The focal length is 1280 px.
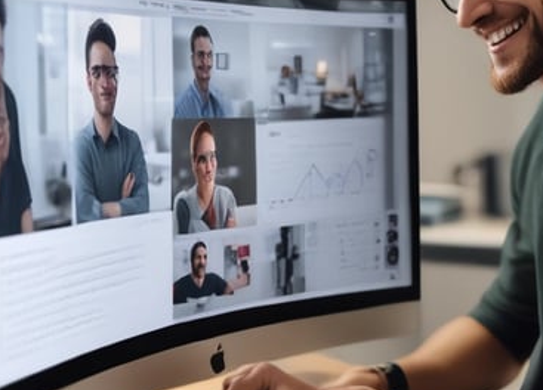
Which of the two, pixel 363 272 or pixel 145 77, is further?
pixel 363 272

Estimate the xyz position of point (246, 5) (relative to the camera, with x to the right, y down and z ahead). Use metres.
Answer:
(-0.03, -0.20, 1.36)

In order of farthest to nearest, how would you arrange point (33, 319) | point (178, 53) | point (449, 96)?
point (449, 96)
point (178, 53)
point (33, 319)

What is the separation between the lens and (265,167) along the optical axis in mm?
1391

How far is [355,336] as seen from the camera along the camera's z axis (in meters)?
1.51

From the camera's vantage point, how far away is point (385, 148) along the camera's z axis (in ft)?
4.98

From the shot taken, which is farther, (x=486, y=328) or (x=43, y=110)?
(x=486, y=328)

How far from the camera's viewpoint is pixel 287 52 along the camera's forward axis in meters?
1.41

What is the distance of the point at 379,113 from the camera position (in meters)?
1.51

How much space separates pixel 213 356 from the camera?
1365 millimetres

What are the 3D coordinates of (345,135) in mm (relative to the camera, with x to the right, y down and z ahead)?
(85, -69, 1469)

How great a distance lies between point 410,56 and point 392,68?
31 mm

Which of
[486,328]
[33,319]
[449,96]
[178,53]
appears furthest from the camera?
[449,96]

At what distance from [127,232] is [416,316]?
0.48 m

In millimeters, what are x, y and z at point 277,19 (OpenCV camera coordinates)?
(7, -192, 1398)

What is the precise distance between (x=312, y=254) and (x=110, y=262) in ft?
1.06

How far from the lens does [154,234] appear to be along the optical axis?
4.13 ft

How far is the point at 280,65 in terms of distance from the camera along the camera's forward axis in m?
1.41

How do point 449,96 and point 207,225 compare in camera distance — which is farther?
point 449,96

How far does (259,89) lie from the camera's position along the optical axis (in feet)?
4.55

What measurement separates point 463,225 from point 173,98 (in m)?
1.91

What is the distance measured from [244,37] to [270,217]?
0.65ft

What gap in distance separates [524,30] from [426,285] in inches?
63.9
